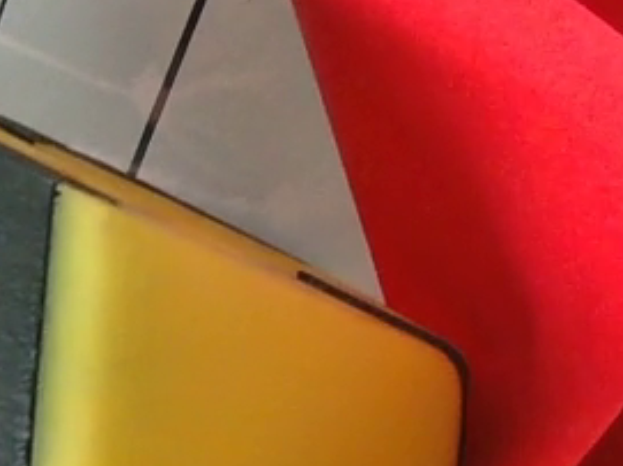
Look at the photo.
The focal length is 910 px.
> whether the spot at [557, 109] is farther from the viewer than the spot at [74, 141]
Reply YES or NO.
NO
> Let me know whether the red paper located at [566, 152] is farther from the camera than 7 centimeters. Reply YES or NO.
YES
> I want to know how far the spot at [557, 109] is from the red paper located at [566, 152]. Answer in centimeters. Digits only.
0.5
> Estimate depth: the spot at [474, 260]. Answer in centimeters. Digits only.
10.1
